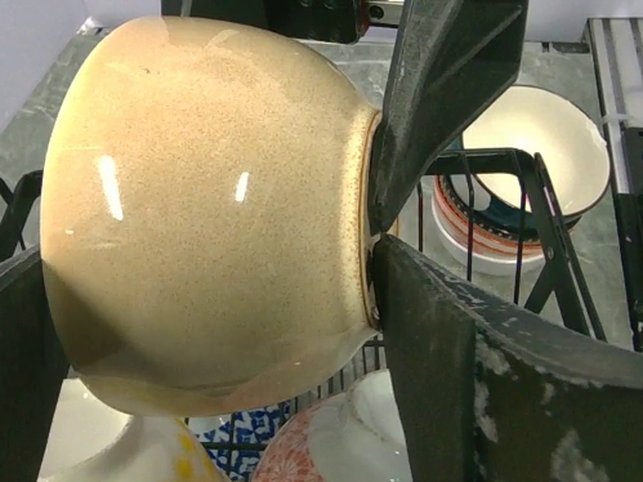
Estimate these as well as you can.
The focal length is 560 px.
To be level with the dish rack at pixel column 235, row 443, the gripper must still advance 0.017 m.
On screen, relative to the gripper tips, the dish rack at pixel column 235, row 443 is lower.
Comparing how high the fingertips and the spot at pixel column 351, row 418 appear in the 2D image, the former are higher.
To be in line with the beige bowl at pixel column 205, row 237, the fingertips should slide 0.003 m to the left.
